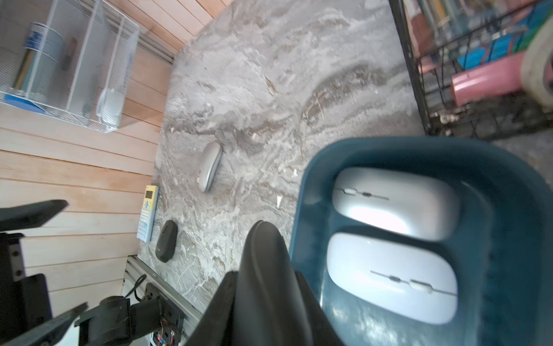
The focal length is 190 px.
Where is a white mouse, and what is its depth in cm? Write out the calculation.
Position in the image: (396, 275)
Edge pixels: (383, 307), (402, 244)
Size in the image = √((402 - 383)² + (307 - 244)²) = 66 px
Real size ≈ 5.8 cm
Distance from the camera = focal length · real size / size in the image = 190 · 5.8 / 66 = 16.7 cm
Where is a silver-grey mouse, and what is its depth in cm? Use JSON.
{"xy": [409, 204], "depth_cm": 18.1}
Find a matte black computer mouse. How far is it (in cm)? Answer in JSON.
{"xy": [168, 236], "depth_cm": 48.4}
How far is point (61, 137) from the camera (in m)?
0.57
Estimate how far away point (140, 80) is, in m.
0.71
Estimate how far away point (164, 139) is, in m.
0.65
